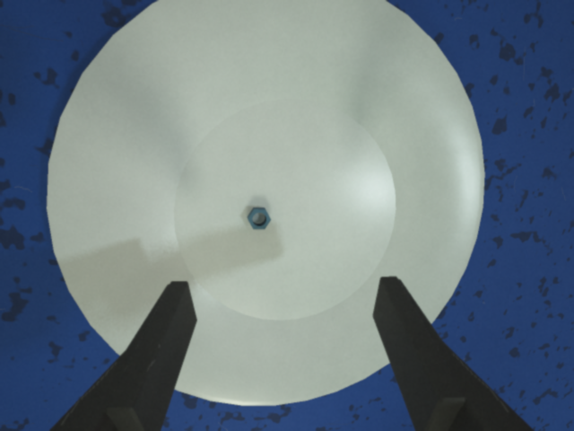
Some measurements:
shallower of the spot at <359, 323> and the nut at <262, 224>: nut at <262, 224>
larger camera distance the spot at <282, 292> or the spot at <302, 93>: spot at <282, 292>
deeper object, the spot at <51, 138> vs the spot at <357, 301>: spot at <357, 301>
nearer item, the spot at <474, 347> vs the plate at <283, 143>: plate at <283, 143>
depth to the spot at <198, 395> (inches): 5.2
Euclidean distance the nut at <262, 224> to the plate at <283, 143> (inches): 1.6
